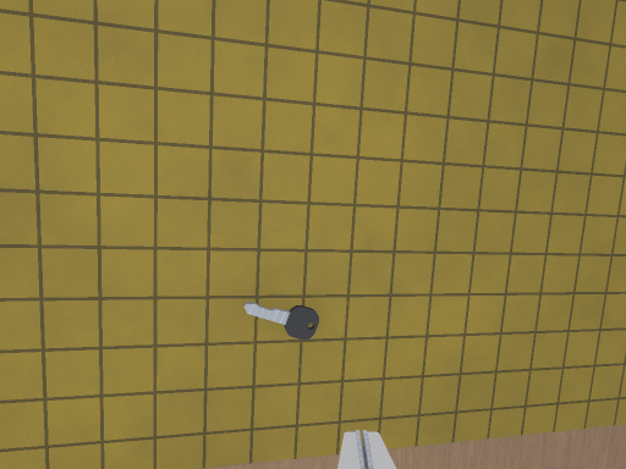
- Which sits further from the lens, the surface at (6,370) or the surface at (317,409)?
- the surface at (317,409)
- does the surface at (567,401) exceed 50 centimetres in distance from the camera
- no
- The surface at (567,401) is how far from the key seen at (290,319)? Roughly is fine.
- 21 centimetres
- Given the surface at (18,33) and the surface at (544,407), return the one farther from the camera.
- the surface at (544,407)
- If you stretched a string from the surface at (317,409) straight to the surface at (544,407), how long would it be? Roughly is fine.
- 16 centimetres
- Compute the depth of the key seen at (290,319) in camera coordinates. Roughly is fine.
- 23 centimetres
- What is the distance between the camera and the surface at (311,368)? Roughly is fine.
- 24 centimetres
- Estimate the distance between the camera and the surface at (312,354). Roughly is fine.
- 24 centimetres
